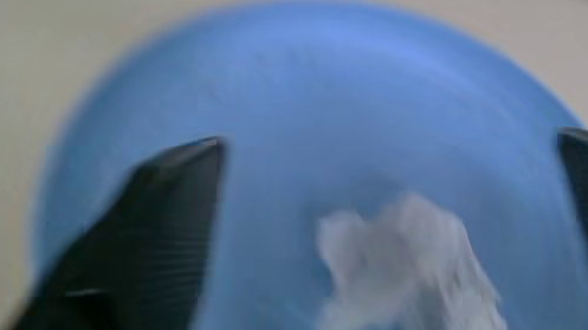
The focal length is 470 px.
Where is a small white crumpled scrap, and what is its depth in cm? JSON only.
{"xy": [408, 286], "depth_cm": 15.5}
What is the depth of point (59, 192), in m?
0.135
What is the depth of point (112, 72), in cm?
16.9
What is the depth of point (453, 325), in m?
0.147
